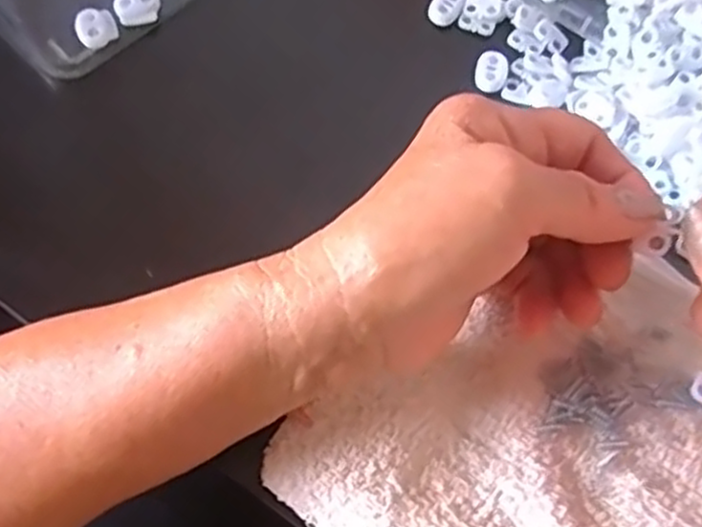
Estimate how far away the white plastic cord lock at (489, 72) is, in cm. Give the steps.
Edge pixels: (491, 50), (491, 94)
True size ≈ 2.1 cm
Size in the image = 94 − 50 = 44 px
Focal length ≈ 760 px
Distance from the camera = focal length × true size / size in the image = 760 × 2.1 / 44 = 36.3 cm
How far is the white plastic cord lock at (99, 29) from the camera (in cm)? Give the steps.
Edge pixels: (74, 29), (118, 29)
True size ≈ 2.2 cm
Size in the image = 118 − 74 = 44 px
Distance from the camera = focal length × true size / size in the image = 760 × 2.2 / 44 = 38.0 cm
